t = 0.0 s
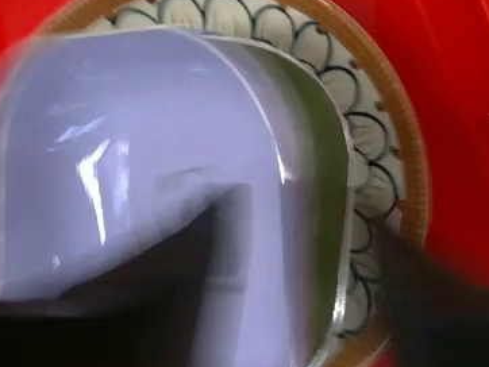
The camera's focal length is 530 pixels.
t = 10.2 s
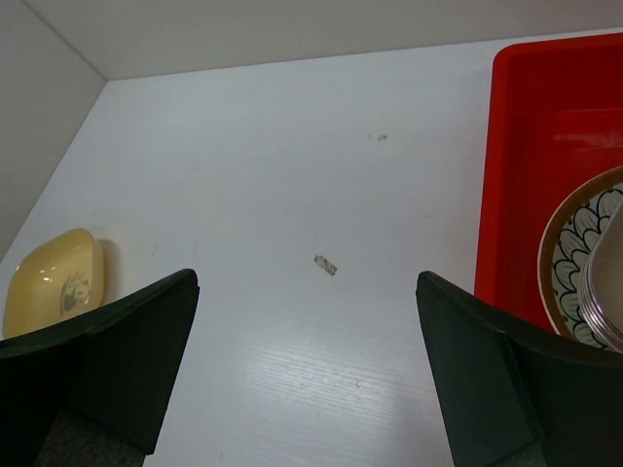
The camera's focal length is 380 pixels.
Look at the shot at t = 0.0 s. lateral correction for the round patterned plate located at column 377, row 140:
right
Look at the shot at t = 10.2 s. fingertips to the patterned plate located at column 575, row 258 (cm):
25.5
